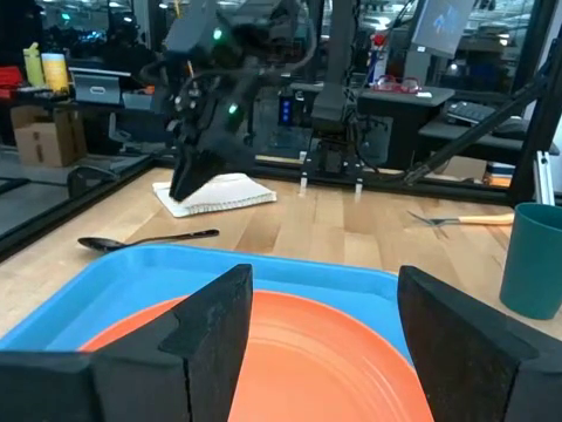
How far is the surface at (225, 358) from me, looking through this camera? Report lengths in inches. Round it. roughly 3 in
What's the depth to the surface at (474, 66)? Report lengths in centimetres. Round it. roughly 382 cm
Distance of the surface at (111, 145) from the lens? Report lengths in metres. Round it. roughly 3.31 m
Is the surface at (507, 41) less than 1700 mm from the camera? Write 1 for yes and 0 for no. 0
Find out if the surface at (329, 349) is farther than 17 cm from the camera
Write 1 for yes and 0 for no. 1
